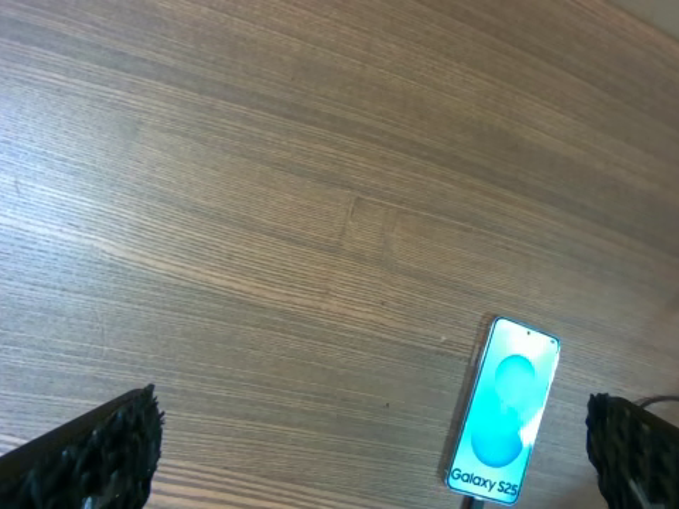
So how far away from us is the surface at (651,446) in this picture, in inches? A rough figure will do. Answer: Estimated at 3 inches.
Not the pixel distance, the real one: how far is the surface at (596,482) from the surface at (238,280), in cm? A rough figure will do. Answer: Best guess: 36 centimetres.
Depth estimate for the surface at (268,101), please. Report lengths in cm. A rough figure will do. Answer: I'd say 36 centimetres.
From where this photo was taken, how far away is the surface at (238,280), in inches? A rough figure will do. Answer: I'd estimate 14 inches.
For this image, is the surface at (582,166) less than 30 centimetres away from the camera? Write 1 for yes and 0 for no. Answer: 0
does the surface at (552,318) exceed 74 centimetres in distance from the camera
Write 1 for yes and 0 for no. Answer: 0
